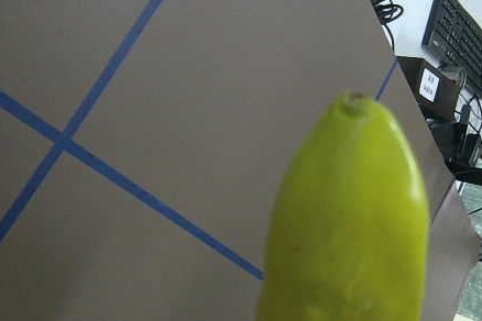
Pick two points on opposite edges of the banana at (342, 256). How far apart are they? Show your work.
Physical size ≈ 4.0 cm
Edges: (268, 243), (423, 272)
Size in pixels = √((423 − 268)² + (272 − 243)²) = 158 px
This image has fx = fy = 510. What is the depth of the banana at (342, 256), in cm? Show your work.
Distance from the camera = focal length × physical size / size in pixels = 510 × 4.0 / 158 = 12.9 cm
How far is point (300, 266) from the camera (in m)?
0.13
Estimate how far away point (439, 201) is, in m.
1.07
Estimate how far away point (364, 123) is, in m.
0.12
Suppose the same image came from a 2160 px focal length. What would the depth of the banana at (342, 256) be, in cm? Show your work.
Distance from the camera = focal length × physical size / size in pixels = 2160 × 4.0 / 158 = 54.7 cm
